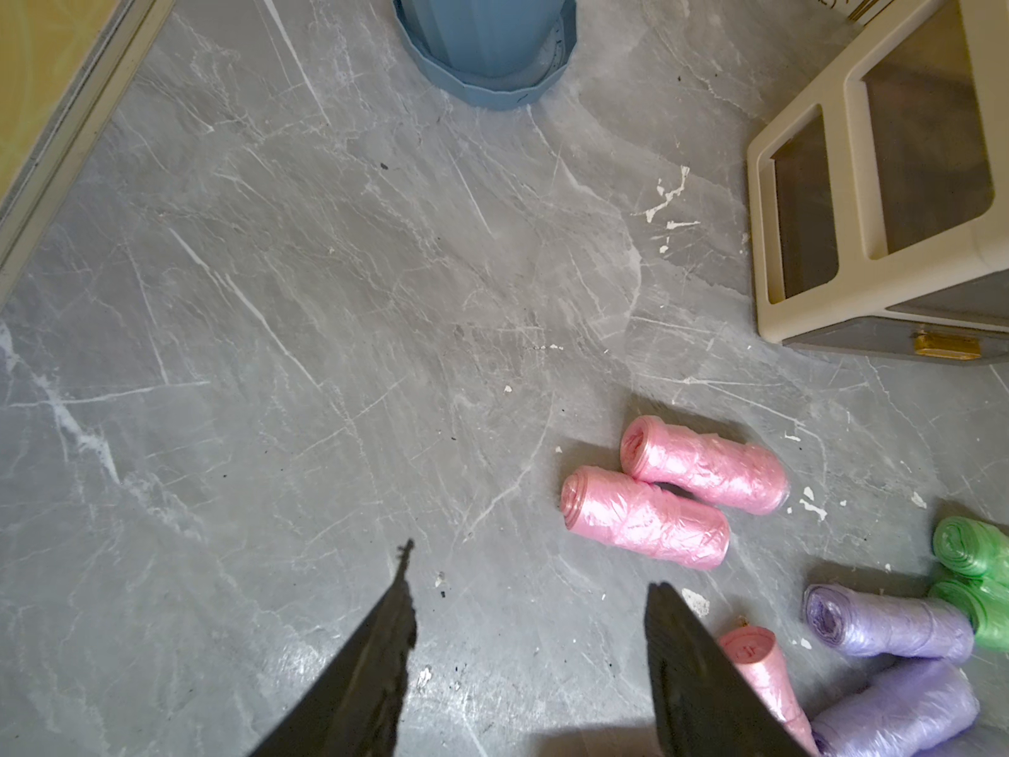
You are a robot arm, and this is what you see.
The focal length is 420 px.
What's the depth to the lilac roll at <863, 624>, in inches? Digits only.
10.4

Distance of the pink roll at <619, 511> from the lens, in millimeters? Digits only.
245

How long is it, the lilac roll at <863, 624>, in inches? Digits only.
4.3

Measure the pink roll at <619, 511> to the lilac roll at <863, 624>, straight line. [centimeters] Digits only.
17.4

